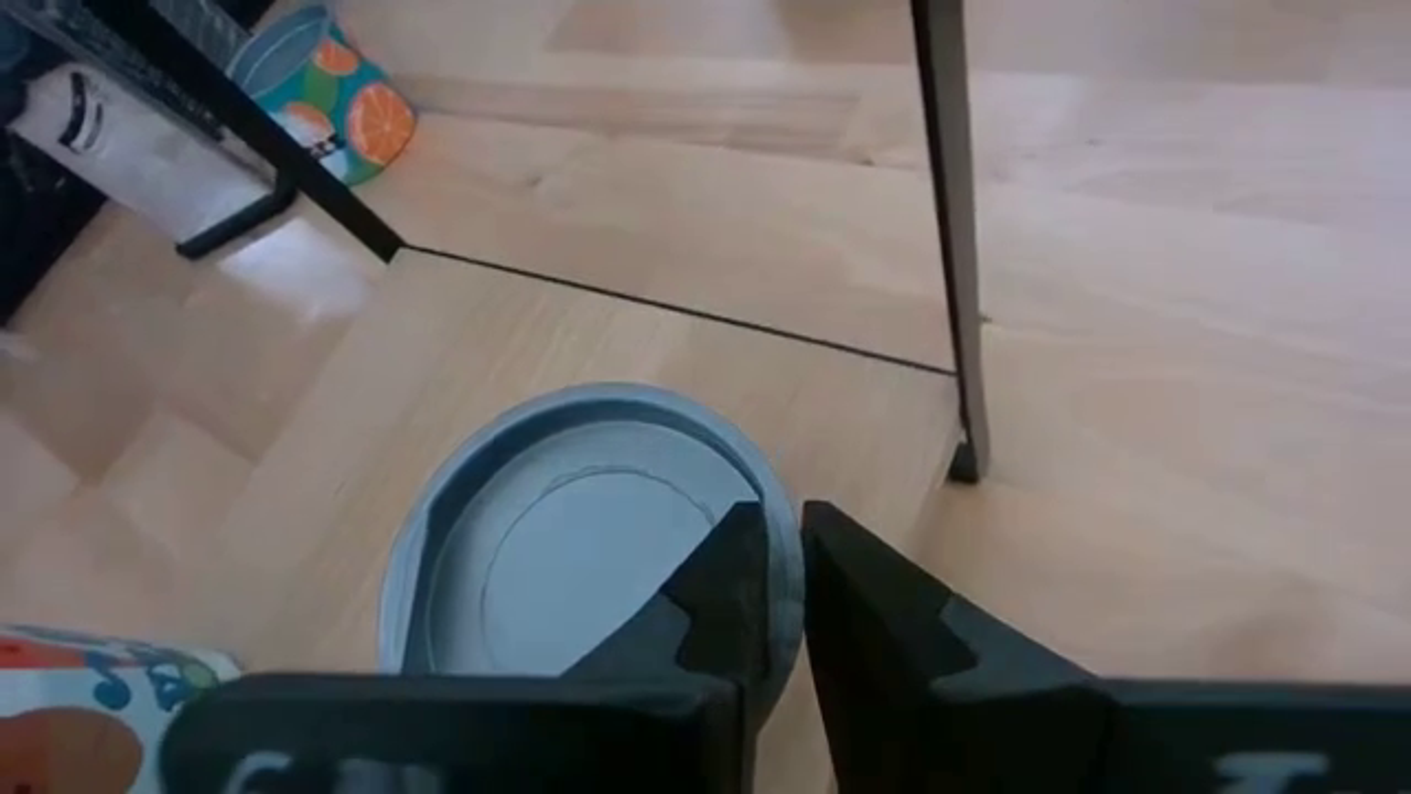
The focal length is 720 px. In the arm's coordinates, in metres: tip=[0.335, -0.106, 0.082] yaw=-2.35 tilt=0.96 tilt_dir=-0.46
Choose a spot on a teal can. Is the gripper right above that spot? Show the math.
Teal can: at (300, 69)
Spot straight below the gripper: (894, 645)
Offset right in the picture ≈ -0.215 m
Offset up in the picture ≈ 0.252 m
Picture right, in the arm's axes = (cos(yaw), sin(yaw)) = (cos(-2.35), sin(-2.35)) = (-0.703, -0.711)
Picture up, in the arm's axes = (-sin(yaw), cos(yaw)) = (0.711, -0.703)
Move = offset right · picture right + offset up · picture up = -0.215 · (-0.703, -0.711) + 0.252 · (0.711, -0.703) = (0.330, -0.024) m
Goal = tip + move = (0.335, -0.106) + (0.330, -0.024) = (0.665, -0.130) m
Distance to move = √(0.330² + (-0.024)²) = 0.331 m
Lined up (within 0.02 m)? 0.331 ≥ 0.02, so no
